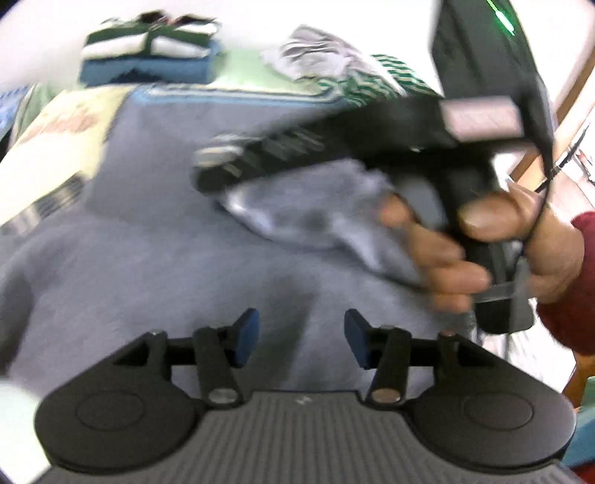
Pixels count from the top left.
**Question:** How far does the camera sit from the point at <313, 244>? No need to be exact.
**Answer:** 20 cm

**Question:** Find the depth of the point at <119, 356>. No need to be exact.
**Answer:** 7 cm

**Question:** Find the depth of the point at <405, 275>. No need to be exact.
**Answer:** 19 cm

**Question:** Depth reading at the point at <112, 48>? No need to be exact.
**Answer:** 25 cm

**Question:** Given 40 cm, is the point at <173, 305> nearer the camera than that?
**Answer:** Yes

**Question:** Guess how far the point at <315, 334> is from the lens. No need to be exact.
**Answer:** 16 cm

